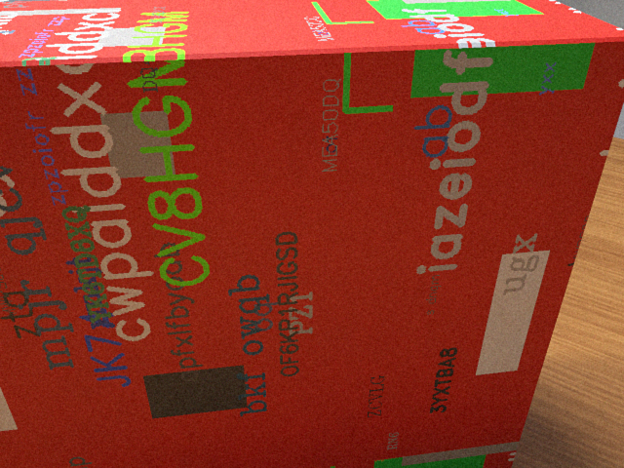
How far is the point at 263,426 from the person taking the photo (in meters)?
0.178

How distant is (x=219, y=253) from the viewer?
5.55 inches

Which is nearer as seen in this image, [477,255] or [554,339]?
[477,255]

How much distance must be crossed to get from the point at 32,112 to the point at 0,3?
2.30 inches

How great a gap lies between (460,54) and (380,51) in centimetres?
1.7

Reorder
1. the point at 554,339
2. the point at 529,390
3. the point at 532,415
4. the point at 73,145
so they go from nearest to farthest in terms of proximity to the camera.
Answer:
the point at 73,145 → the point at 529,390 → the point at 532,415 → the point at 554,339

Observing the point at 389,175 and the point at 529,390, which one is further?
the point at 529,390

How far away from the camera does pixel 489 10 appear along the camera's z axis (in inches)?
5.84

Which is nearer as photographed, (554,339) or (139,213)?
(139,213)

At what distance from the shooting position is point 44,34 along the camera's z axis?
127 millimetres

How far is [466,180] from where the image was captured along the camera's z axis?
0.141 meters

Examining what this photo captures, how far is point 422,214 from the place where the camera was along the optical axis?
144 mm

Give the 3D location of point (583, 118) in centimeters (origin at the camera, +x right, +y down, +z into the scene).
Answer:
(6.3, -2.7, 13.6)

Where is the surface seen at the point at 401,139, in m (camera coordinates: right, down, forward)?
(0.020, -0.021, 0.132)

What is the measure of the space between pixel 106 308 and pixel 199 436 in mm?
55

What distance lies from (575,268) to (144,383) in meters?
0.244

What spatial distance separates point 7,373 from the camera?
151mm

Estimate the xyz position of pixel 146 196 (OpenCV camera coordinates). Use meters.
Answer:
(-0.037, -0.008, 0.130)

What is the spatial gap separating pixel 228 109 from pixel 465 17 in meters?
0.064

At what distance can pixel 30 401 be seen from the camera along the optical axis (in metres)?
0.158

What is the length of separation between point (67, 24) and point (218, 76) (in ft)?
0.145

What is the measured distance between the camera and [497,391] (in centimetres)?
18.6

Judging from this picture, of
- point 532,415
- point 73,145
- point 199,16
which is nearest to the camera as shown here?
point 73,145
